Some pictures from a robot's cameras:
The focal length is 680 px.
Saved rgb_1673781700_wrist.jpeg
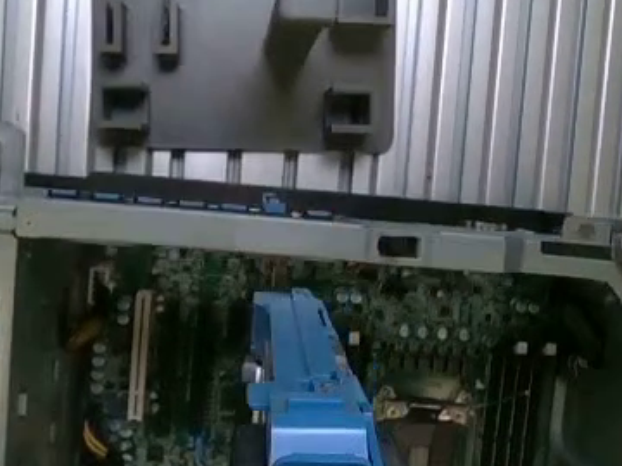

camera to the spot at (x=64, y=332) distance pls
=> 0.390 m
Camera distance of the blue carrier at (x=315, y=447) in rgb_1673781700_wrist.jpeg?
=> 0.120 m
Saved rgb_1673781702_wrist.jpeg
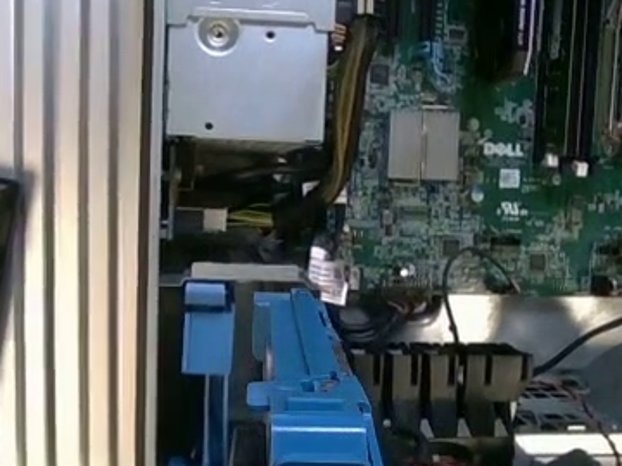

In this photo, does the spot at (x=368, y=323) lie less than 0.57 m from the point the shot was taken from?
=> yes
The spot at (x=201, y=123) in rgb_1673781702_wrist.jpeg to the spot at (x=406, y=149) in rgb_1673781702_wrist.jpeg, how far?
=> 0.187 m
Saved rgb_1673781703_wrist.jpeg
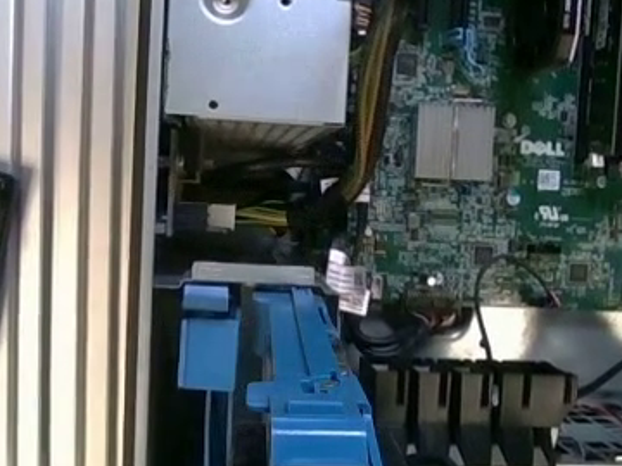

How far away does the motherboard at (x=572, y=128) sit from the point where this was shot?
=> 0.406 m
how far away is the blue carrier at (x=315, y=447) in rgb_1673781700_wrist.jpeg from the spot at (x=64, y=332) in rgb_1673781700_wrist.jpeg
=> 0.308 m
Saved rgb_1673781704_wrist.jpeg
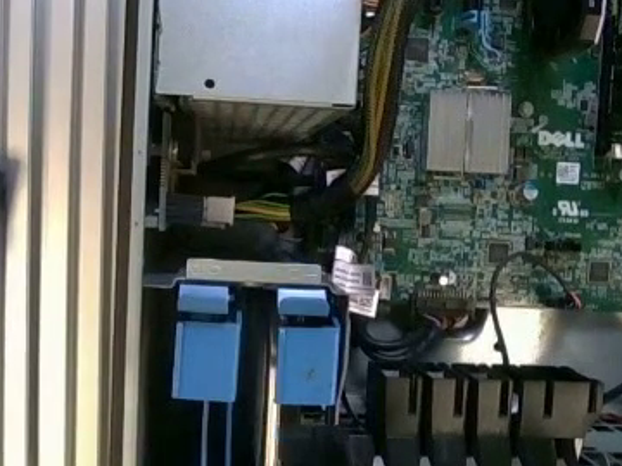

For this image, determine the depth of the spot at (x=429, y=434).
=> 0.302 m
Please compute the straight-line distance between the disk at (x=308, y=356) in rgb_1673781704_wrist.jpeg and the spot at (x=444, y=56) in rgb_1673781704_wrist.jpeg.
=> 0.209 m
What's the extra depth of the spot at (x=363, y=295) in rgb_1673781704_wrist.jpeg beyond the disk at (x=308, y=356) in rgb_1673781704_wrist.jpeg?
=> 0.084 m
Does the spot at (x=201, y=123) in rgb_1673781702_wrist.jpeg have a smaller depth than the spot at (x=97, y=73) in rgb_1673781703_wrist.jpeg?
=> yes
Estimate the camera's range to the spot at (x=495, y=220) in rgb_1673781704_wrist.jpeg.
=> 0.378 m
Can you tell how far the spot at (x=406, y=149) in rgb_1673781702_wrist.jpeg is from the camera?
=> 0.422 m
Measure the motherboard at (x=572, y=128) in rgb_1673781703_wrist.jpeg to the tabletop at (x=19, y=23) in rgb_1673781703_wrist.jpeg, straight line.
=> 0.326 m
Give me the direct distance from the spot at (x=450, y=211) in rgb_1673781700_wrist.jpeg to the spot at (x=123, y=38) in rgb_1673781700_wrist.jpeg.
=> 0.247 m
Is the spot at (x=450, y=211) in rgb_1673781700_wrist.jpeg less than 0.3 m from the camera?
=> no
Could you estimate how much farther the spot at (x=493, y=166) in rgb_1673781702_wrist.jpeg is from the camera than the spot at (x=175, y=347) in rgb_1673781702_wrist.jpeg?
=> 0.149 m
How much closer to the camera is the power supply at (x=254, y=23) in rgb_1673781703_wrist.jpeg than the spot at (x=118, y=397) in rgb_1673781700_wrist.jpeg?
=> 0.218 m
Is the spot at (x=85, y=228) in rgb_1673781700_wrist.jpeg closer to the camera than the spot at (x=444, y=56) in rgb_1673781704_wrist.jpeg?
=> yes
